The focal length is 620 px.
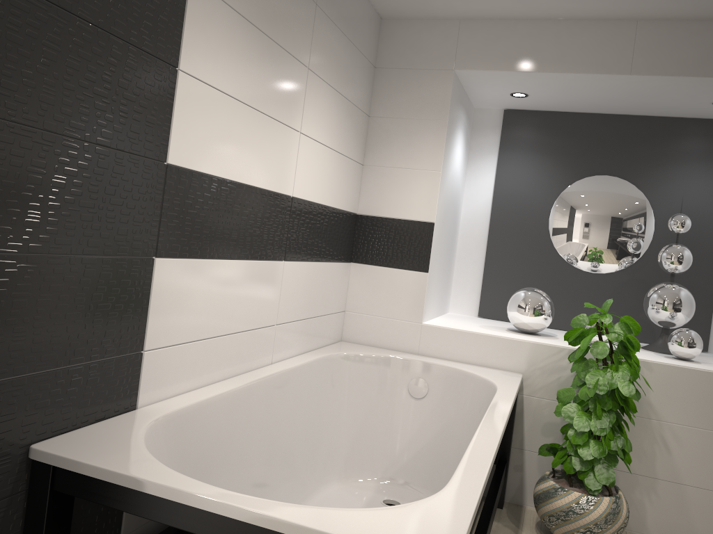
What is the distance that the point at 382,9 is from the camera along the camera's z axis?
3.38 meters

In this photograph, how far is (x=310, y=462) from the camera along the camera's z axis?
9.43 ft

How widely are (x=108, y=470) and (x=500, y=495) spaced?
2.29m

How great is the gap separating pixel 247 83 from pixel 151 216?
68 centimetres

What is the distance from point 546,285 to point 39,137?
129 inches

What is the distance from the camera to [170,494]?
4.31 feet

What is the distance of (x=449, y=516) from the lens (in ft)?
4.40

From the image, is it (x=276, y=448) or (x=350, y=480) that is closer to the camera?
(x=276, y=448)

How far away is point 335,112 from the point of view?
303 centimetres

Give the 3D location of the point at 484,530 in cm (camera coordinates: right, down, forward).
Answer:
(47, 105, 228)

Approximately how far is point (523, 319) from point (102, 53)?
2.61m

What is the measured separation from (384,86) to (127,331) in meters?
2.24

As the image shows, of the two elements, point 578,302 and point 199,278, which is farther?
point 578,302

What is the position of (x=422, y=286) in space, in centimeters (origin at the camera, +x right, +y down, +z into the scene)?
(36, 22, 338)

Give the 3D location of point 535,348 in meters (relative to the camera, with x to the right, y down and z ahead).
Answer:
(0.92, 0.53, 3.19)

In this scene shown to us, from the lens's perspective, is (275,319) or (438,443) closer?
(275,319)

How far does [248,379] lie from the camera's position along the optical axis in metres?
2.34

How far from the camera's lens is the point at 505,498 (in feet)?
10.5

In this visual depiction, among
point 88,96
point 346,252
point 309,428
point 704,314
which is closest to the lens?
point 88,96

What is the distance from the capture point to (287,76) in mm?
2484

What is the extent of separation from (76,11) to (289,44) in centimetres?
113

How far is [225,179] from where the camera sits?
2135mm

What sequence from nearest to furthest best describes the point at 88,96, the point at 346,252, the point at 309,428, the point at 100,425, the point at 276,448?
the point at 88,96, the point at 100,425, the point at 276,448, the point at 309,428, the point at 346,252
